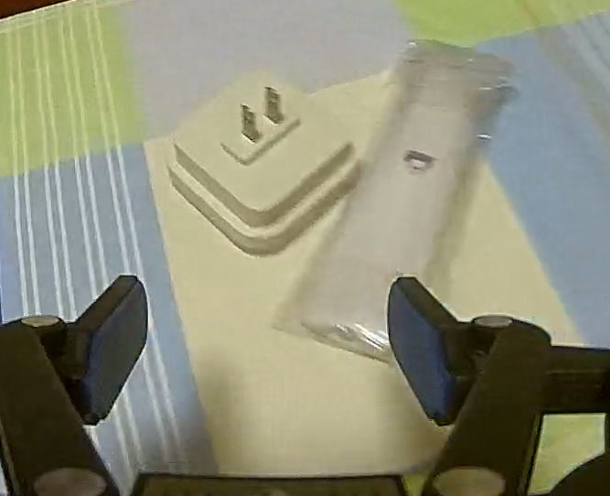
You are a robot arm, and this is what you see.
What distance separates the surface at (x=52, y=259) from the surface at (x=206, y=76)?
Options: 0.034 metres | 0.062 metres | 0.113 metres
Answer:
0.113 metres
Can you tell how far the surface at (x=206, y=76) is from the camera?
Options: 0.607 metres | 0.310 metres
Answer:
0.310 metres
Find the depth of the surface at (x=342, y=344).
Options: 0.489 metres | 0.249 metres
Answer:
0.249 metres
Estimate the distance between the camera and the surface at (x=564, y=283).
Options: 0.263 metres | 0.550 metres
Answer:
0.263 metres
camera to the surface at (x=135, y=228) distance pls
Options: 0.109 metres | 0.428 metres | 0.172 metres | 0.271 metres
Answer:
0.271 metres
